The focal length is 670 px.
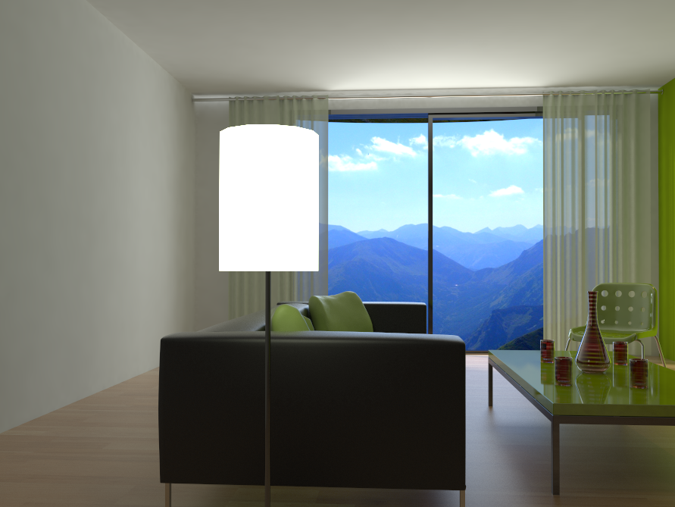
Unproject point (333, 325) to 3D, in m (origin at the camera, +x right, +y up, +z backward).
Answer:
(-0.02, -0.45, -4.17)

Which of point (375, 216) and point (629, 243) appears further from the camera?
point (375, 216)

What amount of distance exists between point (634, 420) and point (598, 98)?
483 cm

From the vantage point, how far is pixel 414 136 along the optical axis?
42.7ft

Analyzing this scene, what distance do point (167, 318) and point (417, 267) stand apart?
7.53 m

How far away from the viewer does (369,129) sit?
1302cm

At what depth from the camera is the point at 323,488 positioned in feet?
8.54

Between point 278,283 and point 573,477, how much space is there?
4.33 meters

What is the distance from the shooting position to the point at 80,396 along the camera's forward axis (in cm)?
438

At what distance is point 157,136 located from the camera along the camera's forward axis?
5859mm

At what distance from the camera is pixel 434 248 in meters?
12.9

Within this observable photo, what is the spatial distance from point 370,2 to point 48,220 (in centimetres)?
249

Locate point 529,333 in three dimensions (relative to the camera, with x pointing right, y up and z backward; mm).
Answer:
(3583, -1502, -12520)

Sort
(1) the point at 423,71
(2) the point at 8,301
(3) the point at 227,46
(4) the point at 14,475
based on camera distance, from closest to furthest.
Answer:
(4) the point at 14,475
(2) the point at 8,301
(3) the point at 227,46
(1) the point at 423,71

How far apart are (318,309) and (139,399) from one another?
4.36 ft

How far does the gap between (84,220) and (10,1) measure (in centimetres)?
141

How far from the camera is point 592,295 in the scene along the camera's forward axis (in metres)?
3.28

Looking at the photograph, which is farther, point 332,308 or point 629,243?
point 629,243

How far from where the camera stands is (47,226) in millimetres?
3969

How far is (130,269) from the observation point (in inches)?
206

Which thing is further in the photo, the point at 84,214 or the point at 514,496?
the point at 84,214

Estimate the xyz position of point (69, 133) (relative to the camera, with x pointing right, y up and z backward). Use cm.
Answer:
(-169, 75, -425)

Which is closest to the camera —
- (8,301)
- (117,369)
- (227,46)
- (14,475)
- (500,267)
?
(14,475)
